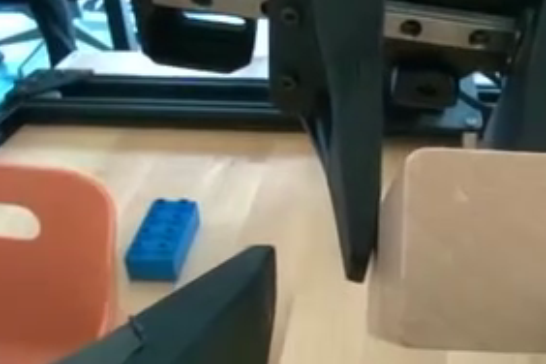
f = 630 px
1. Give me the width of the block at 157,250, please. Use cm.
~3.6 centimetres
